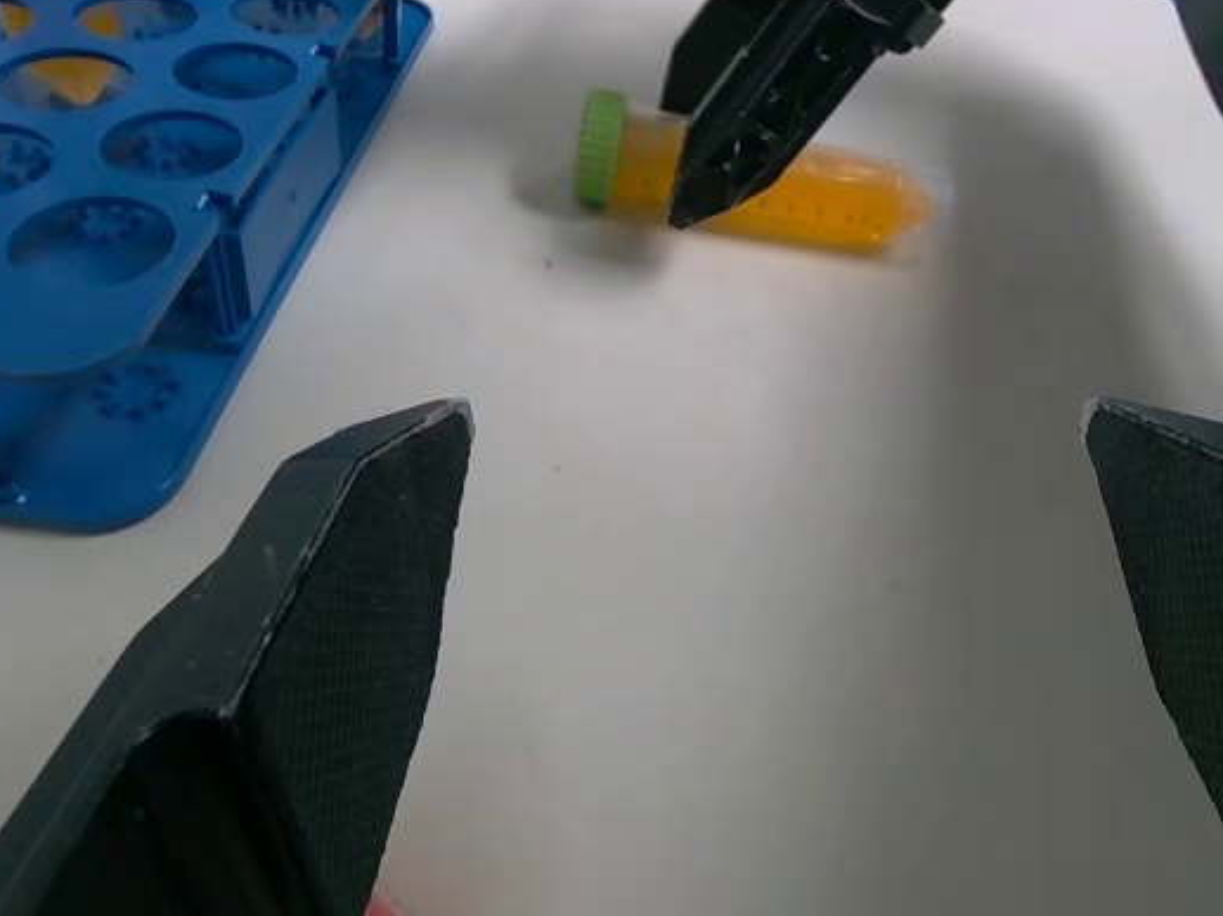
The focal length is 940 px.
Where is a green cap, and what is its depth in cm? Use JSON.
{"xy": [606, 112], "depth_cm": 26.8}
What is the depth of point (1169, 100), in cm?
44.1
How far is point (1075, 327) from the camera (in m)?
0.288
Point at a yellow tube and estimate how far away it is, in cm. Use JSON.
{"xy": [838, 200], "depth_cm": 28.1}
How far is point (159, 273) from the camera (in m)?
0.175
